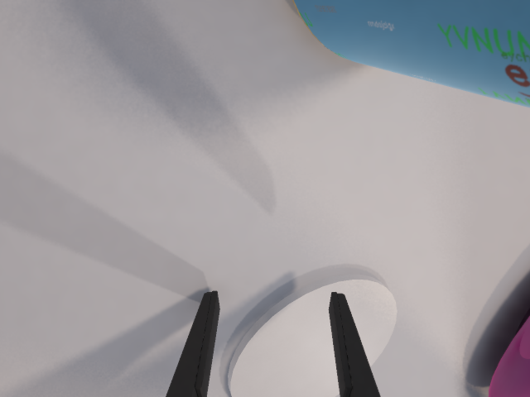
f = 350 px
- Give the straight-line distance between the coaster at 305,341 and the tool tip. Use cm. Round it. Just the number.
= 5
- Give the depth of the surface at 235,291 relative to the camera. Use cm. Round it. Just the number.
= 14
